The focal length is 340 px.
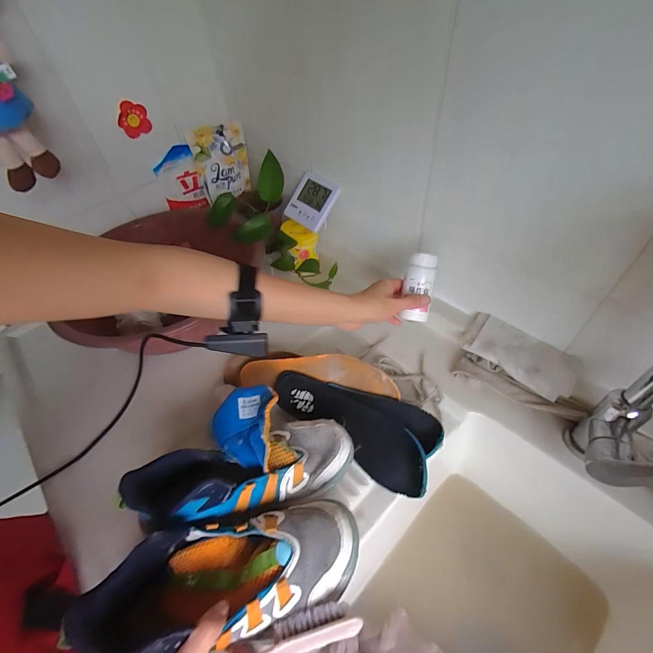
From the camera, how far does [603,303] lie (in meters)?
0.403

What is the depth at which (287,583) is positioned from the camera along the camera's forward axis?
0.306m

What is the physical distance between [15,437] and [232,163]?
2.037 m

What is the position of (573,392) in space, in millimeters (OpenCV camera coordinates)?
(346, 93, 473)

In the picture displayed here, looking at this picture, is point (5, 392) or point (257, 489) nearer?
point (257, 489)

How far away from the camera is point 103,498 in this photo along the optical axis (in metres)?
0.458

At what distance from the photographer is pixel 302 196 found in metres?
0.662

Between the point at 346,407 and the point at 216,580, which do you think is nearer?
the point at 216,580

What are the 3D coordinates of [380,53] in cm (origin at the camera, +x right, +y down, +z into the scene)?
(6.2, -31.5, 38.3)

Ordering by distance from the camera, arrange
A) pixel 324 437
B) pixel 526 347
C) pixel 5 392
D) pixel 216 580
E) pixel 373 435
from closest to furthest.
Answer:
pixel 216 580 < pixel 324 437 < pixel 373 435 < pixel 526 347 < pixel 5 392

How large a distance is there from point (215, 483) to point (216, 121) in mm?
651

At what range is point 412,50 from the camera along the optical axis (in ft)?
1.286

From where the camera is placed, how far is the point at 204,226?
27.11 inches

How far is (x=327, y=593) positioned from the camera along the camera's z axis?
0.317 metres

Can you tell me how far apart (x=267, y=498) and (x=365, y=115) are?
56.4cm

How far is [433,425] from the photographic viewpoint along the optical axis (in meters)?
0.430

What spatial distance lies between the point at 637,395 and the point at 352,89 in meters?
0.516

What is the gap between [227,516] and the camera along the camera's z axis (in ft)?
1.136

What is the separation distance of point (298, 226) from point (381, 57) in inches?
12.58

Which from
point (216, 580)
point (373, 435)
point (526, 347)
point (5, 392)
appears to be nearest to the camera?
point (216, 580)

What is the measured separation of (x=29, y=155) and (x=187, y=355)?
1.259 ft

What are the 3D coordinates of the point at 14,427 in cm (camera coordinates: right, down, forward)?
(-170.2, 55.3, 183.8)

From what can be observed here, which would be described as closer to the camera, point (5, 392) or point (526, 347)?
point (526, 347)
